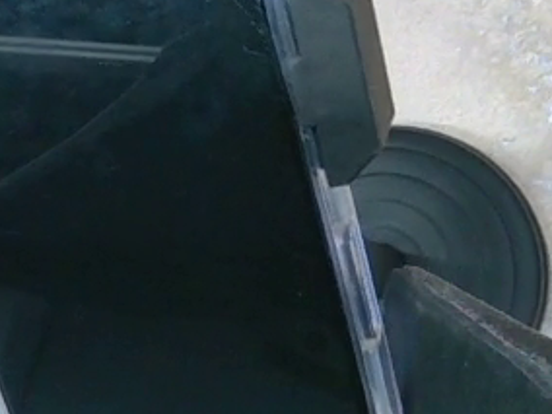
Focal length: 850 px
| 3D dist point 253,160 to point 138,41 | 1.0 inches |
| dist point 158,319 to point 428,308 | 1.7 inches |
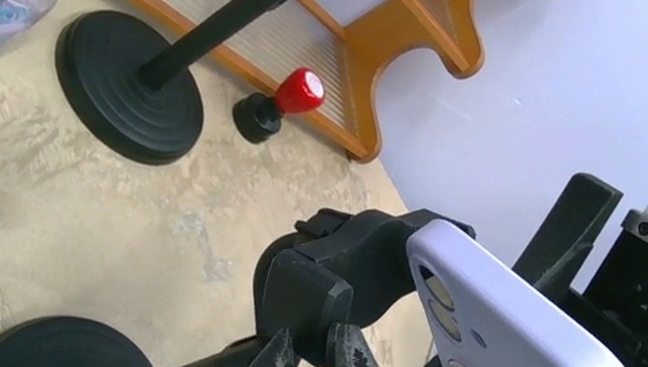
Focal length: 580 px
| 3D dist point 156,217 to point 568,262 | 10.5 inches |
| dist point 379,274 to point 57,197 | 9.2 inches |
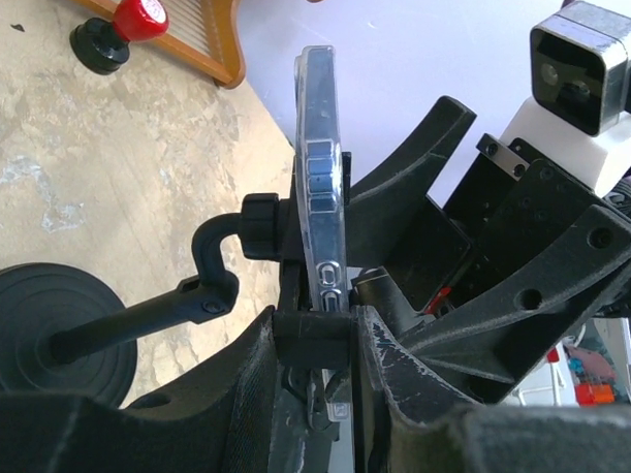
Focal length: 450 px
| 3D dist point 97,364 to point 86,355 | 0.4 inches |
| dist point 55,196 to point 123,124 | 4.1 inches |
